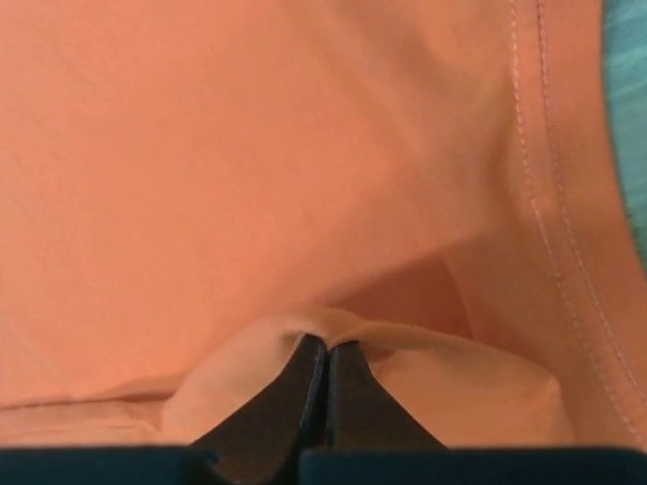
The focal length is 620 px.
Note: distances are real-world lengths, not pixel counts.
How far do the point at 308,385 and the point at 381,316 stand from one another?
13.6 centimetres

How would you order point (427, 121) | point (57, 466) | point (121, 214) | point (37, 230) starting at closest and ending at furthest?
point (57, 466), point (427, 121), point (121, 214), point (37, 230)

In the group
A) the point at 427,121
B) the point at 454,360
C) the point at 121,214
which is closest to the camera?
the point at 454,360

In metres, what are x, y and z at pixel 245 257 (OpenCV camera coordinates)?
(-0.033, 0.007, 0.268)

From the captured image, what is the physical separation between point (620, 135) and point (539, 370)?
82mm

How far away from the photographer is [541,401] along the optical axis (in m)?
0.210

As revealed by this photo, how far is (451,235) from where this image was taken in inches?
8.59

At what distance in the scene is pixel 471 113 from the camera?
207mm

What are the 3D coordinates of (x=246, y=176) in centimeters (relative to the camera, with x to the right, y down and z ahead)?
(-3.1, -2.7, 25.9)

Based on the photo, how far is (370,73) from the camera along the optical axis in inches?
8.78

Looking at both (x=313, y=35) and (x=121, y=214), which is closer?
(x=313, y=35)

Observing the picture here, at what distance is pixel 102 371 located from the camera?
0.331 meters

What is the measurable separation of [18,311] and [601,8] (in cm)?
32.8

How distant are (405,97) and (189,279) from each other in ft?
0.431

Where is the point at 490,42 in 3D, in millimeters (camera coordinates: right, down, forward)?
(54, -65, 200)

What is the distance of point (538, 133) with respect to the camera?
0.197 m

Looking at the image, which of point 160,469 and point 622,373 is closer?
point 160,469

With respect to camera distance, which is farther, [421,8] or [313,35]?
[313,35]

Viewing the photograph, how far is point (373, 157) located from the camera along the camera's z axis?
0.749 feet

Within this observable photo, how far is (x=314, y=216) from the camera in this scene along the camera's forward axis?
0.246m

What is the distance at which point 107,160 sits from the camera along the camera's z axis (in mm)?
298

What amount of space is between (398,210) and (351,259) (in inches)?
1.12

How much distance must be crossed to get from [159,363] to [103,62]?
14.3 centimetres
